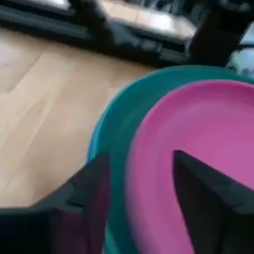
| fingertips → the teal plate at (125, 120) | 7.5cm |
| axial distance tip to the magenta plate at (231, 141) | 8.9cm |
| the magenta plate at (231, 141) side relative to gripper (left/right) | right |
